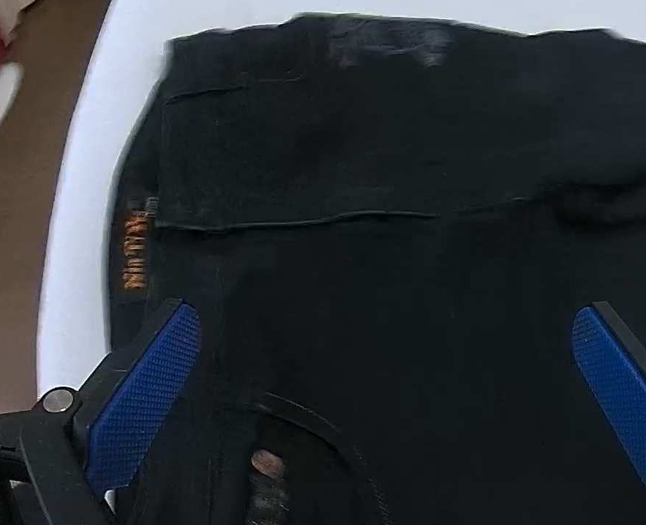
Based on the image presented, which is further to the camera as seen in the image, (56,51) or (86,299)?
(56,51)

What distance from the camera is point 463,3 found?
16.11 inches

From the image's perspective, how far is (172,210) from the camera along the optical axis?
27.4cm

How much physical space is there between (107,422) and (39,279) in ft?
3.305

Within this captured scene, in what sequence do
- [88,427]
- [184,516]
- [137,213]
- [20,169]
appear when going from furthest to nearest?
[20,169] > [137,213] > [184,516] > [88,427]

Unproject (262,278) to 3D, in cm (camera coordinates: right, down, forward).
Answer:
(-3.4, 1.0, 25.5)

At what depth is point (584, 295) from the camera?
258 mm

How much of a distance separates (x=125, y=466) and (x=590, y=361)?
115mm

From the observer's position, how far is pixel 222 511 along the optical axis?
0.627ft

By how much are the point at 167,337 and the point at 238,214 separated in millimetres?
170

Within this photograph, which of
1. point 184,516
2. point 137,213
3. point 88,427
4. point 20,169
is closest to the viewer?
point 88,427

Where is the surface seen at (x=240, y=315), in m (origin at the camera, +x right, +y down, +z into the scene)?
(-0.045, 0.030, 0.243)

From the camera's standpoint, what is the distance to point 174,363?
0.113 m

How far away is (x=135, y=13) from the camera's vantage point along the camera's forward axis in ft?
1.260

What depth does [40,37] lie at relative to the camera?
1210 millimetres

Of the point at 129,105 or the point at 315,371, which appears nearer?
the point at 315,371

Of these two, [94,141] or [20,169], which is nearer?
[94,141]

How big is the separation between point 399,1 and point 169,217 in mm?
326

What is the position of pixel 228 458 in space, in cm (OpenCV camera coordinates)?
(-4.8, 9.7, 20.5)

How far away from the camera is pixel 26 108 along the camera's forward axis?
1.077 meters

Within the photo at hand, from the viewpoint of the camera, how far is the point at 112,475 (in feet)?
0.259

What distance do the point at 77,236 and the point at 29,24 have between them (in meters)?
1.576

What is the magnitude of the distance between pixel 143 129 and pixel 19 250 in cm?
85.6
